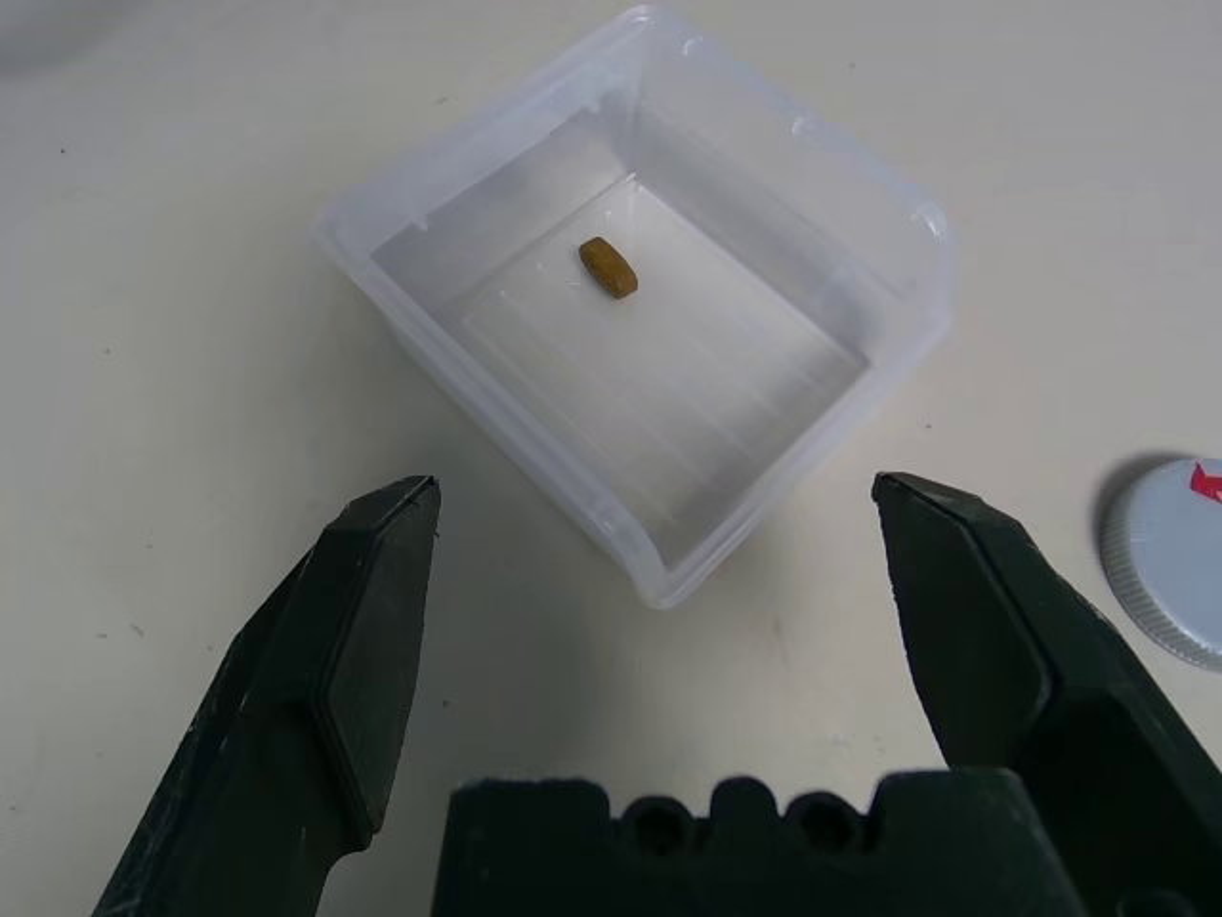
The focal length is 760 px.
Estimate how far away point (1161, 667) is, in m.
0.167
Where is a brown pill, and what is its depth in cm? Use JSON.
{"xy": [610, 266], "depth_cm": 20.4}
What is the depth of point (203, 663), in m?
0.163
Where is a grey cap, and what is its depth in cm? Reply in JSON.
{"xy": [1165, 566], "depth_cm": 17.1}
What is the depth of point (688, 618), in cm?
17.0
